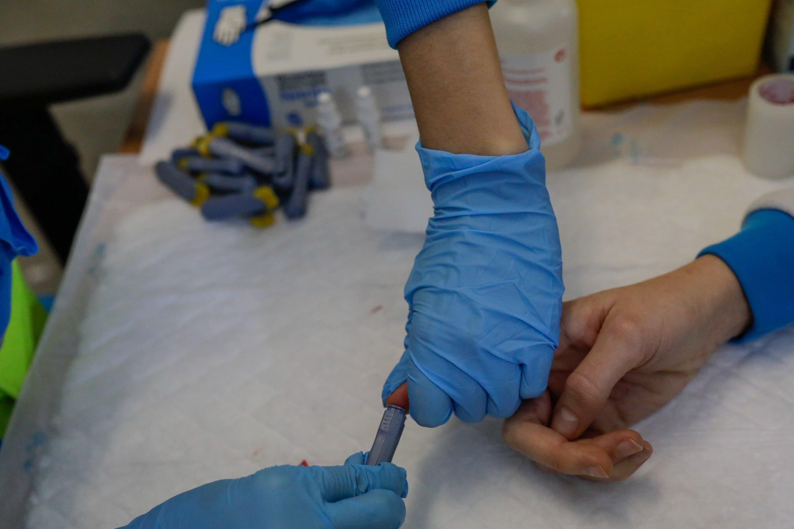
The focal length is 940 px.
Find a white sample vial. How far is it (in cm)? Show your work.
Position in the image: (330, 125)
Edges: (322, 92), (339, 158)
Size in the image = √((339 − 322)² + (158 − 92)²) = 68 px
True size ≈ 5.0 cm
Depth = focal length × true size ÷ size in the image = 940 × 5.0 ÷ 68 = 69.1 cm
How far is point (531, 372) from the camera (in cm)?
49.0
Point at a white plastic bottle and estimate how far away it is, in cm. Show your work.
Position in the image: (369, 117)
Edges: (361, 86), (377, 148)
Size in the image = √((377 − 361)² + (148 − 86)²) = 64 px
True size ≈ 4.7 cm
Depth = focal length × true size ÷ size in the image = 940 × 4.7 ÷ 64 = 69.0 cm
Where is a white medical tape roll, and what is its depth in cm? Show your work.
Position in the image: (777, 125)
Edges: (768, 177), (786, 74)
Size in the image = √((786 − 768)² + (177 − 74)²) = 105 px
True size ≈ 6.7 cm
Depth = focal length × true size ÷ size in the image = 940 × 6.7 ÷ 105 = 60.0 cm
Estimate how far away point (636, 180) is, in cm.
63.7
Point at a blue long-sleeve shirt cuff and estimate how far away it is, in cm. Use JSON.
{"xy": [776, 271], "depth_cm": 52.5}
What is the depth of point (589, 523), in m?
0.485
